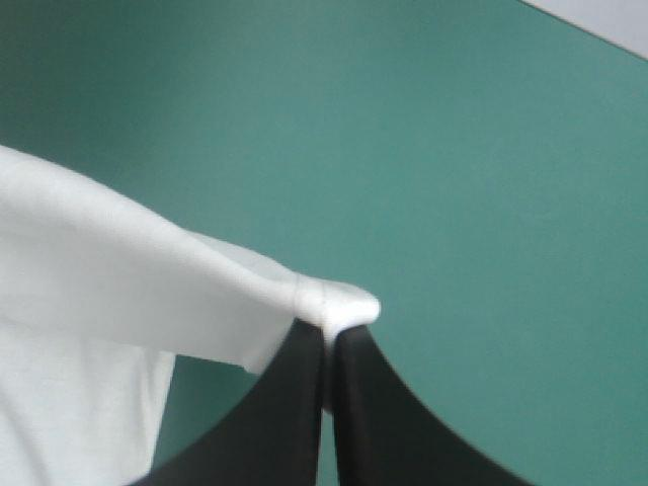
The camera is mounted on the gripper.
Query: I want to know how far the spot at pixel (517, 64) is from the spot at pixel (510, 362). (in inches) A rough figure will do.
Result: ~8 in
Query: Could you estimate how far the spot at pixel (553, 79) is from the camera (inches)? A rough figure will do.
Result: ~13 in
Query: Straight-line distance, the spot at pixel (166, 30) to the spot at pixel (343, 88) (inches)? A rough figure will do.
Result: ~4 in
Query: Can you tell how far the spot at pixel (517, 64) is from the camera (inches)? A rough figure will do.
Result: ~13 in
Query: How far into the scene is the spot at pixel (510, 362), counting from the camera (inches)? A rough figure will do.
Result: ~12 in
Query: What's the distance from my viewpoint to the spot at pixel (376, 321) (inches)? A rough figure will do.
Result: ~11 in
